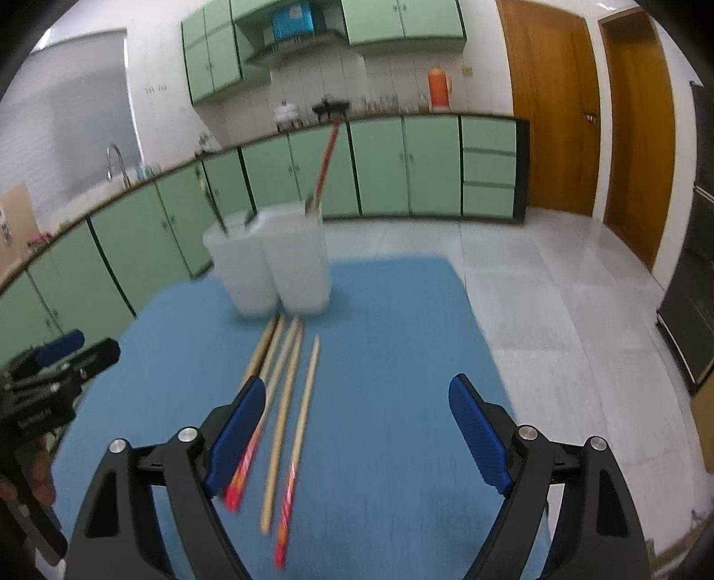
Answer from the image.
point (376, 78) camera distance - 167.0 centimetres
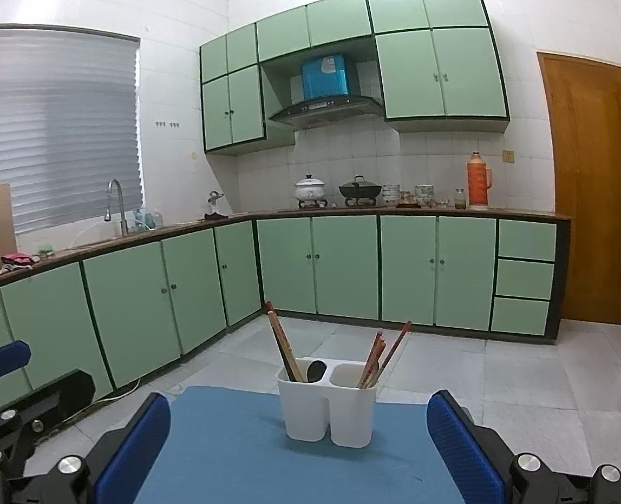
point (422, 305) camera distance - 198.9 centimetres
